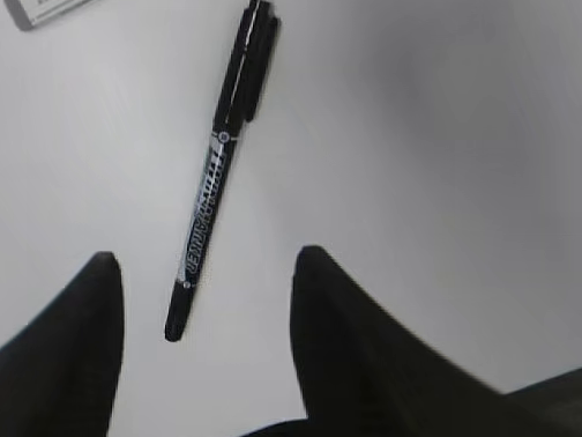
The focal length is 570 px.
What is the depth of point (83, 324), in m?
0.088
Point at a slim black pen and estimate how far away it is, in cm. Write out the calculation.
Position in the image: (215, 165)
Edge pixels: (173, 341), (266, 0)
Size in the image = sqrt((266 - 173)**2 + (341 - 0)**2) = 353 px
True size ~ 13.9 cm
Depth = focal length * true size / size in the image = 570 * 13.9 / 353 = 22.4 cm
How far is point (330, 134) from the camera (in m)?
0.215
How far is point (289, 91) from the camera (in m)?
0.211
